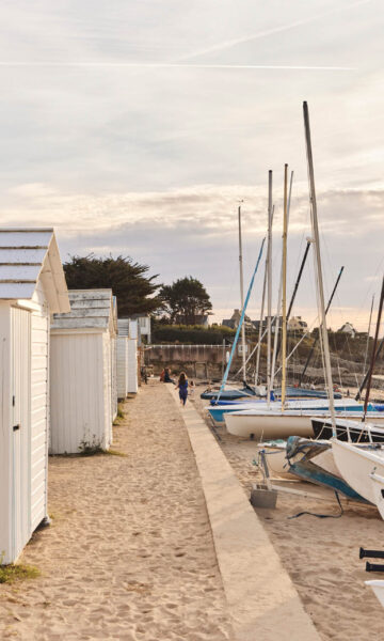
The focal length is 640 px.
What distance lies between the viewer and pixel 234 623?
5.27 m

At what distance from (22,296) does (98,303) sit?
30.0 feet

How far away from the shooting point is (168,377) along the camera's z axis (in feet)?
154

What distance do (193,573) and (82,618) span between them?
4.97 feet

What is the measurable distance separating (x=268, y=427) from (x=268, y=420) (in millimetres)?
257

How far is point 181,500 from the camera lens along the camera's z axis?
1010 cm

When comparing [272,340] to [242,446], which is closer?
[242,446]

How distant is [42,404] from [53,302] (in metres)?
1.49

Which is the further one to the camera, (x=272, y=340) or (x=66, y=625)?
(x=272, y=340)

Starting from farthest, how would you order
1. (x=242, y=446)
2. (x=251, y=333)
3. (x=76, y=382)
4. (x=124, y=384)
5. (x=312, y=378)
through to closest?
1. (x=251, y=333)
2. (x=312, y=378)
3. (x=124, y=384)
4. (x=242, y=446)
5. (x=76, y=382)

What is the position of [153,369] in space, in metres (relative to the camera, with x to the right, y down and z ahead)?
(-3.55, 4.42, 58.25)

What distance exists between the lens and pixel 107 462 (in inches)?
536

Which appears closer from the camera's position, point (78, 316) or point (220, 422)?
point (78, 316)

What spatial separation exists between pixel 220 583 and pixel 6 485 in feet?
7.78

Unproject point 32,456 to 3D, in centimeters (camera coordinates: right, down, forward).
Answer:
(-190, 162, 762)

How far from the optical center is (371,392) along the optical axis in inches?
2142

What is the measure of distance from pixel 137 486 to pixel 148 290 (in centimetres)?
5920

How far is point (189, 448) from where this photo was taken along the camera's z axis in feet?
52.2

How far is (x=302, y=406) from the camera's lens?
23.1m

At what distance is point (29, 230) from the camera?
7.29 metres

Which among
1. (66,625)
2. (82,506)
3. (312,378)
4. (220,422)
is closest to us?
(66,625)

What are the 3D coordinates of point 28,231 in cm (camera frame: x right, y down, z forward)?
(-186, -101, 727)

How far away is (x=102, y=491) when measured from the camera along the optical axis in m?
10.7
